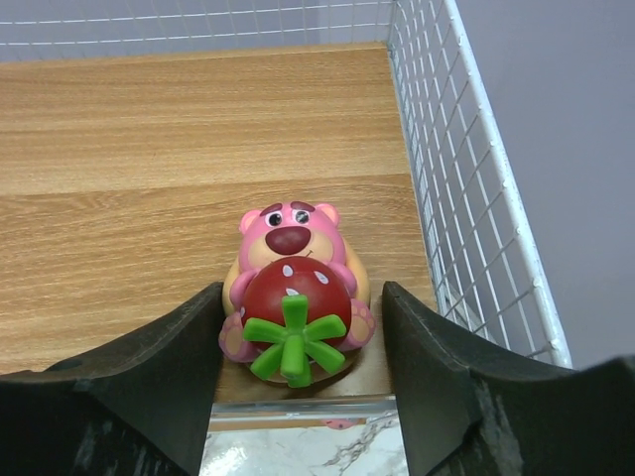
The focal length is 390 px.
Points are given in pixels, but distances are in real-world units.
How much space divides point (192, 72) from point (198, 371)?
17.0cm

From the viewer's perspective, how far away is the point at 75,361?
0.077 meters

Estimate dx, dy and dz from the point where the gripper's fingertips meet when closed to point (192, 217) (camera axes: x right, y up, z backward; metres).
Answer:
(-0.050, 0.030, -0.022)

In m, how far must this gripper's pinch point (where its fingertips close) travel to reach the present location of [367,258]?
0.030

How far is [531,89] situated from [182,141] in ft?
0.878

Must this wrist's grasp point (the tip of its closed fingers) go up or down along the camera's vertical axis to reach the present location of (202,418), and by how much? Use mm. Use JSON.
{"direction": "down", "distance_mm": 33}

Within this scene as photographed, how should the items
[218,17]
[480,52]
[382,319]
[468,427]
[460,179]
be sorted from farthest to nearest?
1. [480,52]
2. [218,17]
3. [382,319]
4. [460,179]
5. [468,427]

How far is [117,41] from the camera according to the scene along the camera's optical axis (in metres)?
0.216

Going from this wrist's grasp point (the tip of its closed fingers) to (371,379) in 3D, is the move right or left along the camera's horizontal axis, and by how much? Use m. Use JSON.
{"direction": "right", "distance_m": 0.024}

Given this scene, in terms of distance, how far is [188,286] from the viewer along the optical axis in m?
0.157

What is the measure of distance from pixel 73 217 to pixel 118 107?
0.067 metres

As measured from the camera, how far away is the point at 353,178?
0.179 metres

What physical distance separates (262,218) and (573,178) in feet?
0.942

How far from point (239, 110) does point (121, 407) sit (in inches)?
6.43

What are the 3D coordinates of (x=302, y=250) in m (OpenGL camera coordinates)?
(-0.006, -0.003, -0.121)

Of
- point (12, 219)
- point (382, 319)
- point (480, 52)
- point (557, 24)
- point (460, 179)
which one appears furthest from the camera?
point (480, 52)

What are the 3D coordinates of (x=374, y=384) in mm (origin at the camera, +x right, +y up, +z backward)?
(19, -51, -138)

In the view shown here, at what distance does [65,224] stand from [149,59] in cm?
10.9

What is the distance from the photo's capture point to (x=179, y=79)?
212 millimetres

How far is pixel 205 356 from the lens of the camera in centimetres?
11.7

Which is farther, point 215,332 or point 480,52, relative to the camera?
point 480,52

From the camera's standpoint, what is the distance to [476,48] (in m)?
0.328

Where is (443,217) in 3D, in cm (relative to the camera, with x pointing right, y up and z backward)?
(4.6, 0.8, -14.5)

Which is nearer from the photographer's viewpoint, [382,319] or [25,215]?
[382,319]

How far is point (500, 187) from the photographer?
0.315 feet

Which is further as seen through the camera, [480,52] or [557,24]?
[480,52]

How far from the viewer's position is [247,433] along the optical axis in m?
0.507
